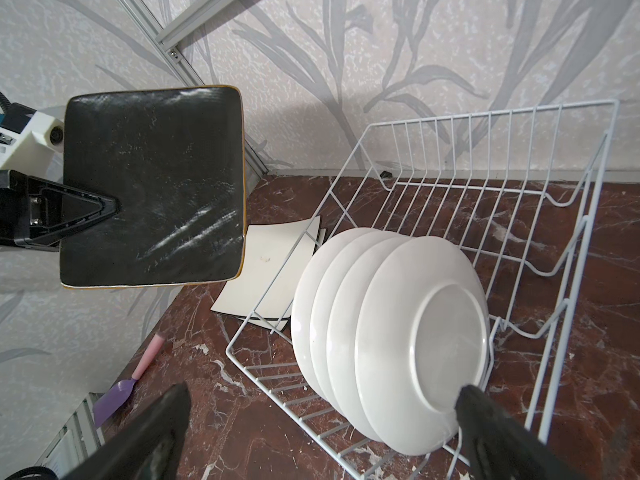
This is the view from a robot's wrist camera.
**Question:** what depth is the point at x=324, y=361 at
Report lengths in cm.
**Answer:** about 25.1 centimeters

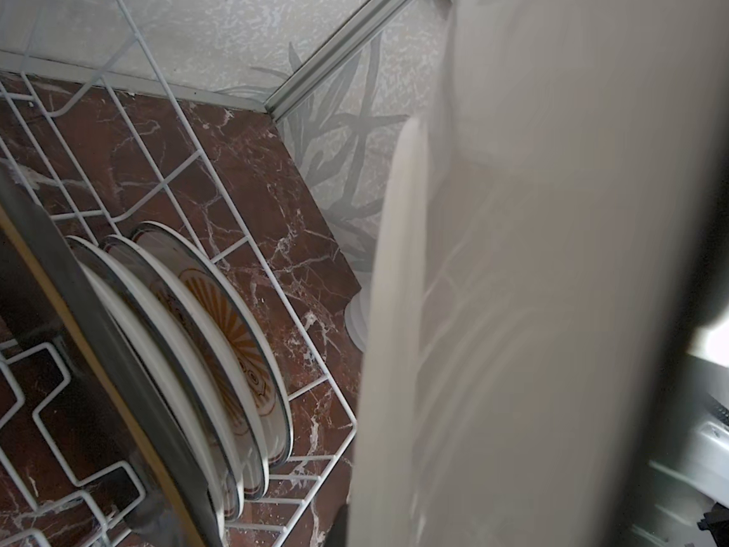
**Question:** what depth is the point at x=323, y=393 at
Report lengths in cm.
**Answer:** about 57.2 centimeters

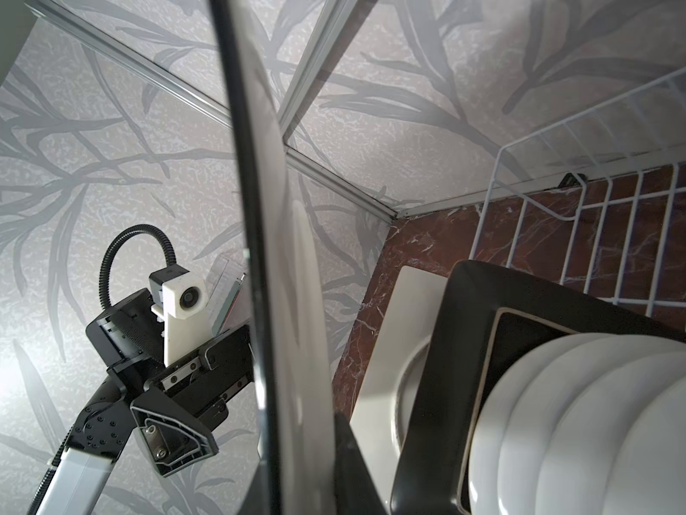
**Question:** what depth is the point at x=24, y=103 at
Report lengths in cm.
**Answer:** about 54.2 centimeters

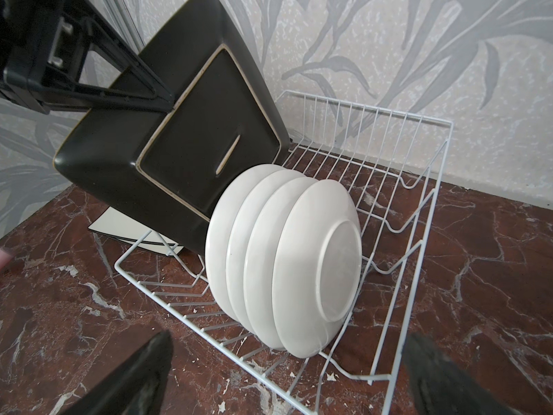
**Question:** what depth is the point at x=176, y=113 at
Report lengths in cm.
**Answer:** about 20.1 centimeters

